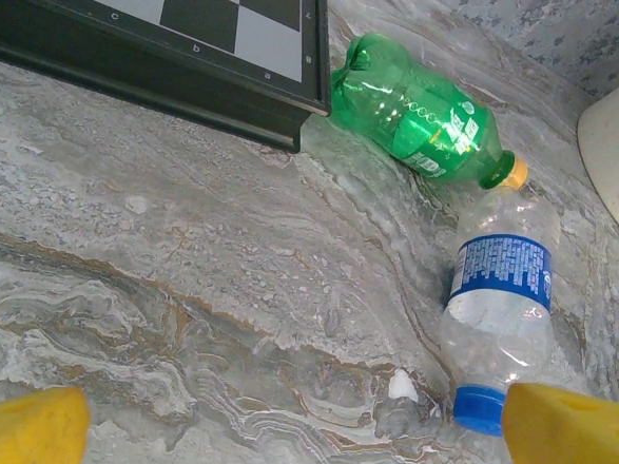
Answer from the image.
Swiping the blue-capped bottle located at <501, 295> toward the gripper: left or right, from the camera's view? -> left
If the photo were rotated a quarter turn counterclockwise, would the green bottle located at <413, 111> end up nearer the top or bottom? -> top
If each object's y is its pixel distance from the top edge of the image, which is nearer zero, the green bottle located at <413, 111> or the blue-capped bottle located at <501, 295>? -> the green bottle
If the photo is cropped starting at the lower edge, would the green bottle located at <413, 111> be removed before the blue-capped bottle located at <501, 295>? -> no
